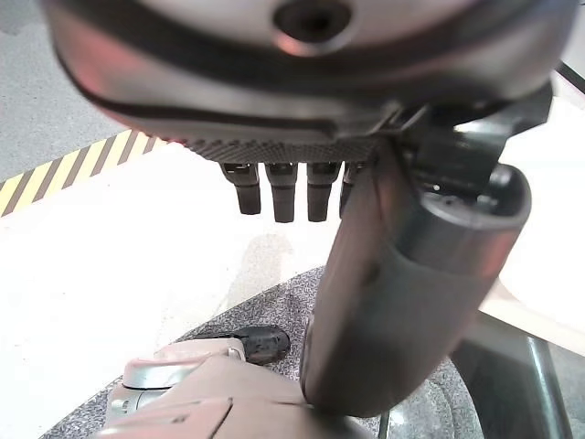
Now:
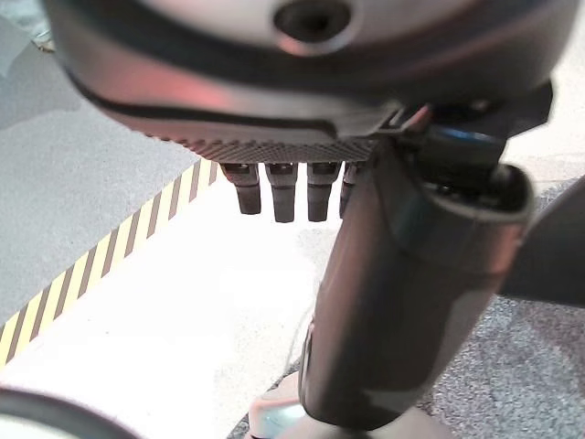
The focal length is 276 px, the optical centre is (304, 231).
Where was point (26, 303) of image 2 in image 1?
out of view
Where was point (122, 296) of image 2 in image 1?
[21, 239]
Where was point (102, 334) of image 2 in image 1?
out of view
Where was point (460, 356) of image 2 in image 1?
hidden
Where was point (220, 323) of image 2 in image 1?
[122, 285]
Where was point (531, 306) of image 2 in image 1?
hidden
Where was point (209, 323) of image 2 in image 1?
[110, 283]
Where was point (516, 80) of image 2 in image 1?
on the gripper
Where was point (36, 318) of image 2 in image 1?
out of view
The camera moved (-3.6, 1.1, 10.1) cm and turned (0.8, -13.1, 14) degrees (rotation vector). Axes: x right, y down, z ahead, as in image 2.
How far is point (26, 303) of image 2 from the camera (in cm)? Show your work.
Same point in image 1: out of view, so can't triangulate
Estimated depth ~ 61.8 cm
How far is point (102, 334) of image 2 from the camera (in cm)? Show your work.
Same point in image 1: out of view, so can't triangulate
Estimated depth ~ 57.1 cm
